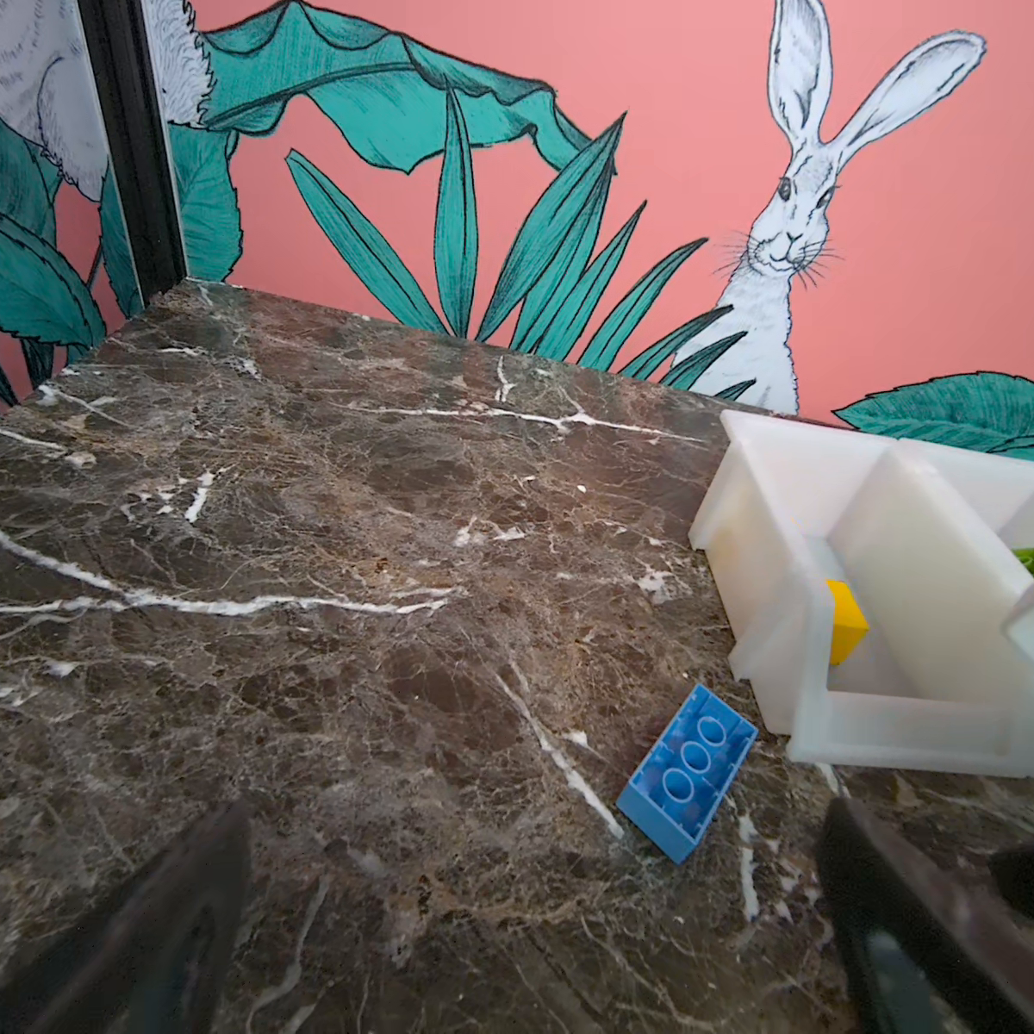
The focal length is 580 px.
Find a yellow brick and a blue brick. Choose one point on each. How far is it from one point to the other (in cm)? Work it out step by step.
Yellow brick: at (850, 626), depth ≈ 30.7 cm
Blue brick: at (673, 794), depth ≈ 24.2 cm
Difference across the image ≈ 12.2 cm
Depth difference = 30.7 - 24.2 = 6.5 cm
Straight-line distance = sqrt(difference across the image^2 + depth difference^2) = sqrt(12.2^2 + 6.5^2) = 13.8 cm
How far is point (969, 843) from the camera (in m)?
0.267
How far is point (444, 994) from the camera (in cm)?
19.1
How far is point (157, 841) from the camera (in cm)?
20.6
